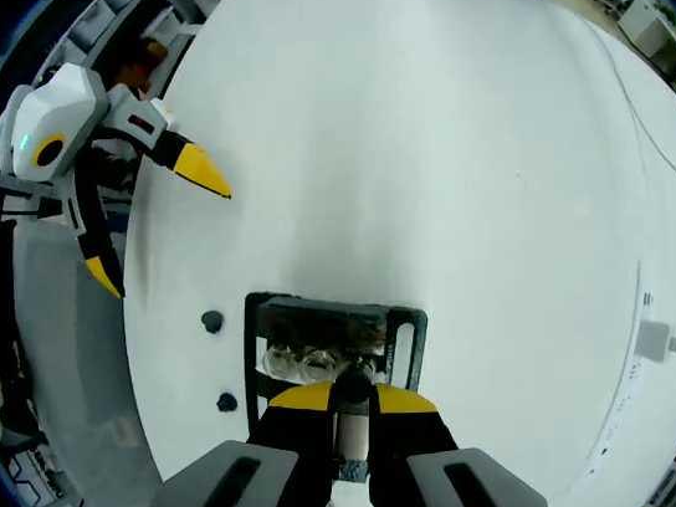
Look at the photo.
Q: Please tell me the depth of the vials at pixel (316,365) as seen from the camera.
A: 0.136 m
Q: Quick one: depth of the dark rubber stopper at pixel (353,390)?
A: 0.107 m
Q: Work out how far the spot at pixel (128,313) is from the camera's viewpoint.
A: 0.225 m
